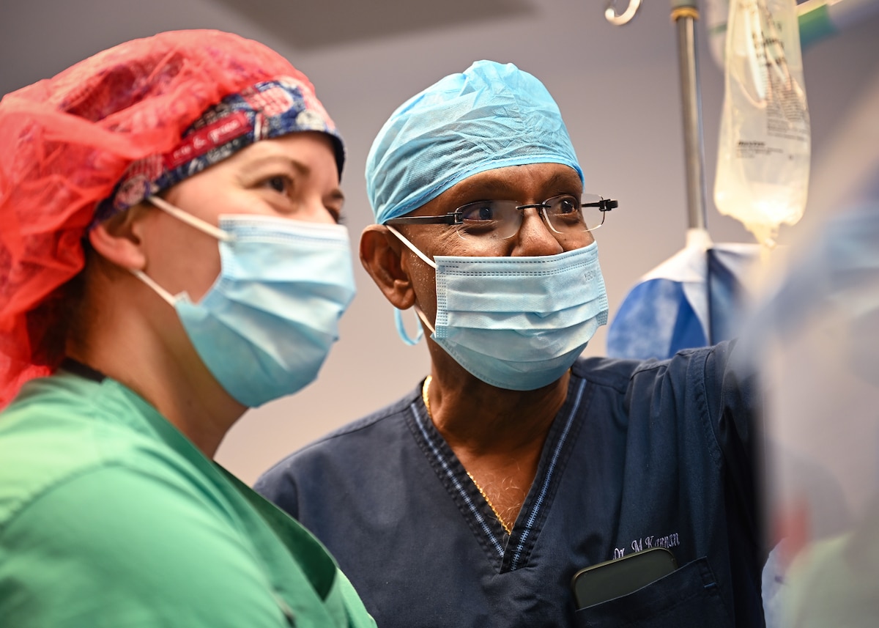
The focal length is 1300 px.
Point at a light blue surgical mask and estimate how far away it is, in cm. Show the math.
Location: (266, 303)
Endpoints: (242, 403), (287, 218)
Size in the image = √((287 − 242)² + (403 − 218)²) = 190 px
Real size ≈ 11.3 cm
Depth = focal length × real size / size in the image = 1300 × 11.3 / 190 = 77.3 cm
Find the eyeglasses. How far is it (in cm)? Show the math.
Location: (511, 215)
Endpoints: (385, 223), (617, 205)
Size in the image = √((617 − 385)² + (223 − 205)²) = 233 px
Real size ≈ 17.9 cm
Depth = focal length × real size / size in the image = 1300 × 17.9 / 233 = 99.9 cm
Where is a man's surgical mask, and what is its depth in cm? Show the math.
Location: (516, 313)
Endpoints: (398, 313), (606, 313)
Size in the image = 606 − 398 = 208 px
Real size ≈ 15.5 cm
Depth = focal length × real size / size in the image = 1300 × 15.5 / 208 = 96.9 cm
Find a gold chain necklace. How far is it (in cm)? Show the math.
Location: (479, 488)
Endpoints: (421, 386), (507, 532)
Size in the image = √((507 − 421)² + (532 − 386)²) = 169 px
Real size ≈ 14.1 cm
Depth = focal length × real size / size in the image = 1300 × 14.1 / 169 = 108.5 cm
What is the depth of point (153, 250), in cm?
75.8
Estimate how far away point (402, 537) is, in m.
0.976
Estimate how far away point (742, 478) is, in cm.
95.7
